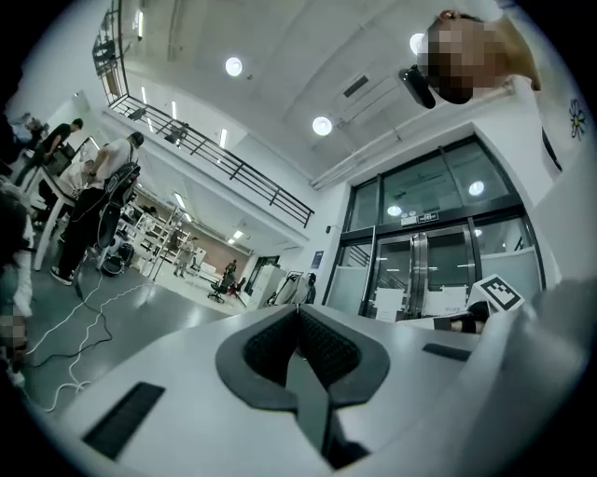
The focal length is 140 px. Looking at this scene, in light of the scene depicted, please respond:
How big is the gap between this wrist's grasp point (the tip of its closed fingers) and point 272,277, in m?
4.209

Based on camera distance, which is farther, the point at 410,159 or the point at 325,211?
the point at 325,211

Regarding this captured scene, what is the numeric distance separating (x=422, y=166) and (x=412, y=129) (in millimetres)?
903

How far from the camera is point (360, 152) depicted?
344.8 cm

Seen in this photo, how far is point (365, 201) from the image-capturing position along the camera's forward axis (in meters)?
3.750

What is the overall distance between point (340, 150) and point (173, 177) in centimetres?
521.7

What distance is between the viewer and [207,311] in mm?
2513

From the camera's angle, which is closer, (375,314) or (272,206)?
(375,314)

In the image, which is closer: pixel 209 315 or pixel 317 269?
pixel 209 315

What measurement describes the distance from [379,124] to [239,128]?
443.6cm

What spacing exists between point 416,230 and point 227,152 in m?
4.906

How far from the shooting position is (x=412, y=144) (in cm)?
245.2

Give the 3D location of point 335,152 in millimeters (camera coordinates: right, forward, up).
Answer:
(1317, 4377, 2905)

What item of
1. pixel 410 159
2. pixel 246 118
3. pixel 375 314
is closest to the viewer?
pixel 375 314

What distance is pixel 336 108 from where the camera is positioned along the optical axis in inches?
122.29

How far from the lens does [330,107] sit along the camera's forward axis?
3135 millimetres

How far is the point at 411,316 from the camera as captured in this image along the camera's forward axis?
1539 mm

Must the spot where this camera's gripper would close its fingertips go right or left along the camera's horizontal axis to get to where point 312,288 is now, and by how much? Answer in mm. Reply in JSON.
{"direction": "right", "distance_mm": 320}

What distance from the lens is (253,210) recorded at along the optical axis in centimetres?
355.9

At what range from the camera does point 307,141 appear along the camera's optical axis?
14.296 feet

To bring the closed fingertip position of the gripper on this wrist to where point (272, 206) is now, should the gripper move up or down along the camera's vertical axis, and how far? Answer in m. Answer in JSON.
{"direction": "up", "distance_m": 0.936}

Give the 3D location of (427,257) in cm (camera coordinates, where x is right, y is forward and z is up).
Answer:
(203.3, 173.1, -33.5)

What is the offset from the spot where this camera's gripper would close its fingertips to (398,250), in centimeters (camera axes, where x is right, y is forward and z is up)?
(182.1, 211.4, -19.9)

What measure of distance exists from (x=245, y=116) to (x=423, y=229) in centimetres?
574.0

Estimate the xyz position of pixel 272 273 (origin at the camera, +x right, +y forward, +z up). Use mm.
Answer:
(-727, 4116, -1117)

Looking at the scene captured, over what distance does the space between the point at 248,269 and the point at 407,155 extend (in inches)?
342.91

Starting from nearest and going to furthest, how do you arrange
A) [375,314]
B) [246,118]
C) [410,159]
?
1. [375,314]
2. [410,159]
3. [246,118]
